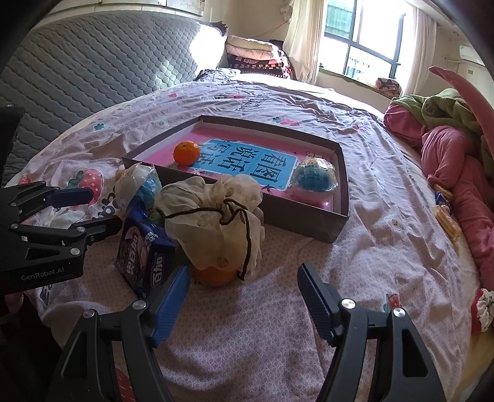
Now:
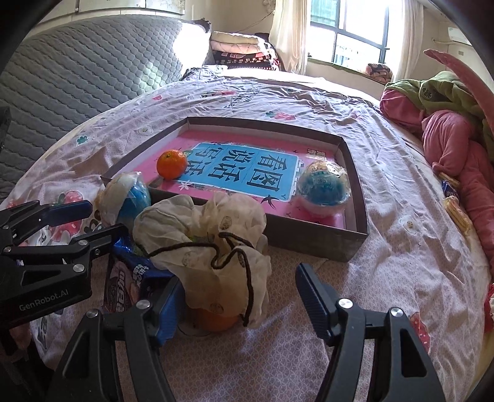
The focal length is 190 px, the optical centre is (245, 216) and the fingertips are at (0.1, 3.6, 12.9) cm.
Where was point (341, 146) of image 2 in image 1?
[337, 151]
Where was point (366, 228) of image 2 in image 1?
[348, 212]
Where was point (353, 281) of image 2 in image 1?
[335, 258]
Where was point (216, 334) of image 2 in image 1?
[214, 289]
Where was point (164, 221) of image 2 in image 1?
[182, 195]
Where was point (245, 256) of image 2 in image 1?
[246, 214]
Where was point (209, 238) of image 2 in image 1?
[217, 207]
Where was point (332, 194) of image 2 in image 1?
[319, 182]
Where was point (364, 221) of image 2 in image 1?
[346, 207]
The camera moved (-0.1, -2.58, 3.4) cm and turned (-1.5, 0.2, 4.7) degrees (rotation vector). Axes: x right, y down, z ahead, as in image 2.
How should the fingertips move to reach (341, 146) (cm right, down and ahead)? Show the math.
Match in image 1: (337, 151)
Lens distortion: too large to triangulate
Depth by eye ≈ 27.0 cm
Right of the camera ≈ 16.0 cm
Down from the camera ≈ -11.7 cm
Offset = (right, down, depth) − fingertips = (16.0, -11.7, 27.0) − (0.1, 3.6, 12.9) = (15.9, -15.3, 14.1) cm
If I closed now, would that point be between the fingertips? no
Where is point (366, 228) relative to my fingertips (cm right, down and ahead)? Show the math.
Match in image 1: (348, 212)
Lens distortion: too large to triangulate
Depth by eye ≈ 13.3 cm
Right of the camera ≈ 10.0 cm
Down from the camera ≈ 0.9 cm
Offset = (right, down, depth) − fingertips = (10.0, 0.9, 13.3) − (0.1, 3.6, 12.9) = (9.9, -2.7, 0.4) cm
If I closed now, would that point be between the fingertips? no
